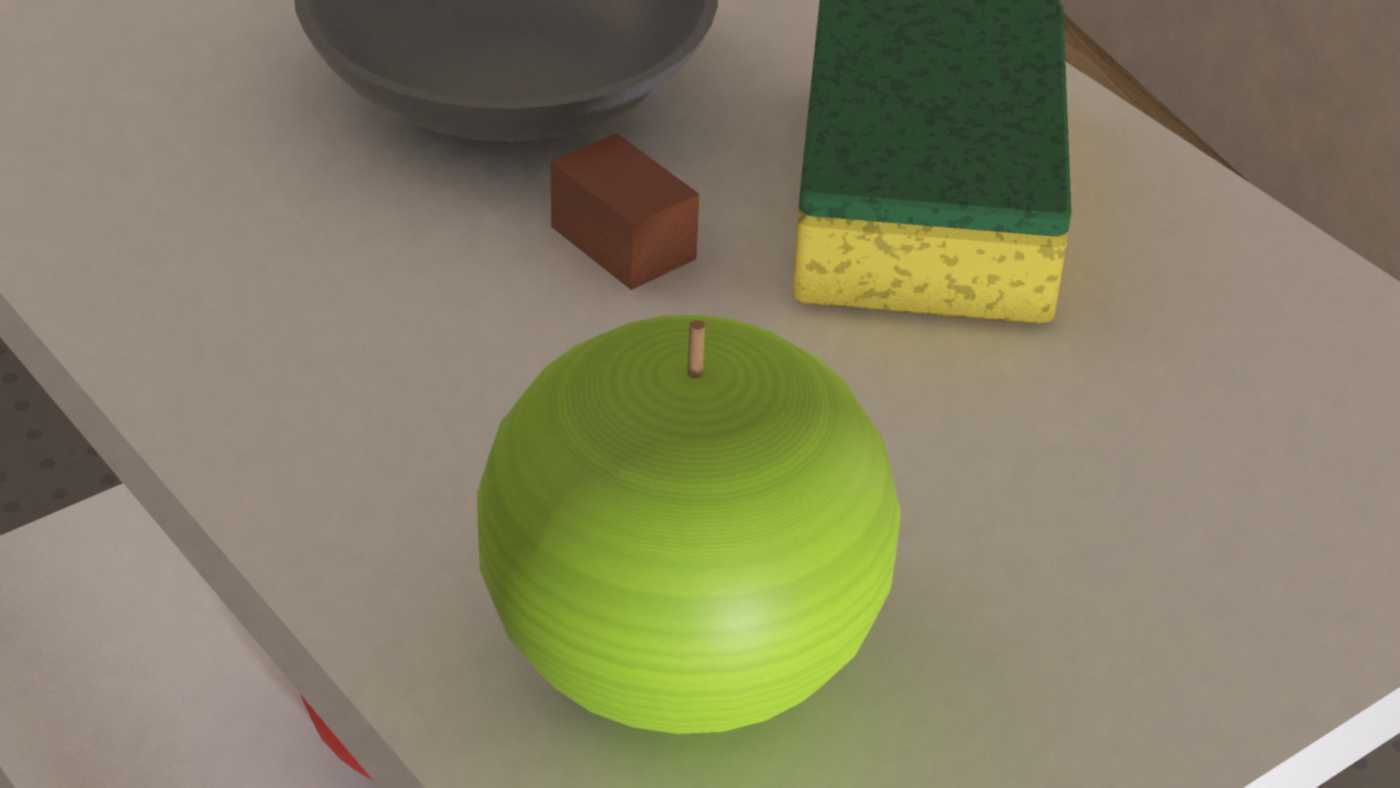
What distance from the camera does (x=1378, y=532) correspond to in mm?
480

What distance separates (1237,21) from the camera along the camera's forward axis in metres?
2.920

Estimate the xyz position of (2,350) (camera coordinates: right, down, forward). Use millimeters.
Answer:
(-430, -27, 1536)

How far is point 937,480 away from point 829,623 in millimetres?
90

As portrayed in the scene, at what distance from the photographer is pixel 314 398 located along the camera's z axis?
49.9 cm

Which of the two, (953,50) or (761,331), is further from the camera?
(953,50)

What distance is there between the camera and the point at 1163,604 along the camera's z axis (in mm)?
463

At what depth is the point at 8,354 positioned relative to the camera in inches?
60.35

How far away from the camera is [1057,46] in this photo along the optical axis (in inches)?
21.79

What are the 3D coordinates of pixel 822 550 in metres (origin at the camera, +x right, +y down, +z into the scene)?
(0.020, 0.025, 0.398)

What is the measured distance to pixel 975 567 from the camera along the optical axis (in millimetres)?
469

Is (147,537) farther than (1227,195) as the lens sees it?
Yes

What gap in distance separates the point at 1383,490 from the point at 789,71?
0.182 metres

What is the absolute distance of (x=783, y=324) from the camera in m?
0.522

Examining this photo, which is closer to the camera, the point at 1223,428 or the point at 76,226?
the point at 1223,428

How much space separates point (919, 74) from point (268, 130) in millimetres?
149

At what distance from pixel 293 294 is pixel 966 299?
14.1 centimetres
